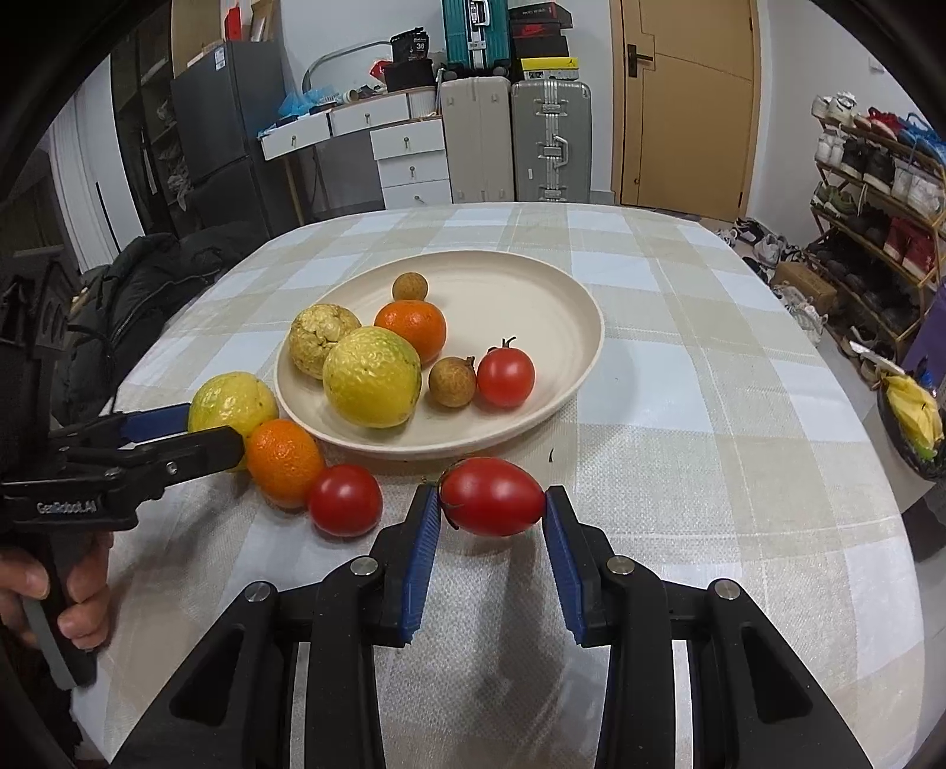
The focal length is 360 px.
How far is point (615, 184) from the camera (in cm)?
260.8
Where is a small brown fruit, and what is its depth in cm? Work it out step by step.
Location: (451, 380)
Edges: (452, 356), (452, 407)
Size in pixels = 407 − 356 = 51 px
Real size ≈ 2.6 cm
Distance = focal length × real size / size in pixels = 360 × 2.6 / 51 = 18.4 cm
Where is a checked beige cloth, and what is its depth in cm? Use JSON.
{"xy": [710, 442], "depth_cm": 17.2}
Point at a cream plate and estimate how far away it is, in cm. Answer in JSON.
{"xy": [488, 294], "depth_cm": 27.1}
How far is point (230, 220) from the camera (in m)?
1.879
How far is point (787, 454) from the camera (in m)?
0.159
